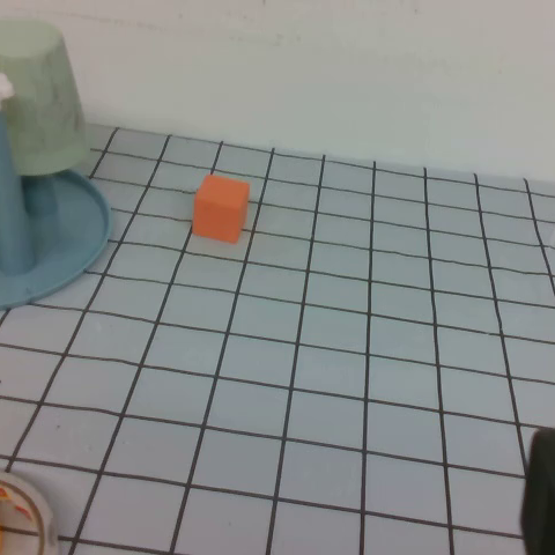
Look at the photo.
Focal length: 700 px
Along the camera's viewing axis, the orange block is 54.3cm out.
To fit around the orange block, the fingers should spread 4.2cm.
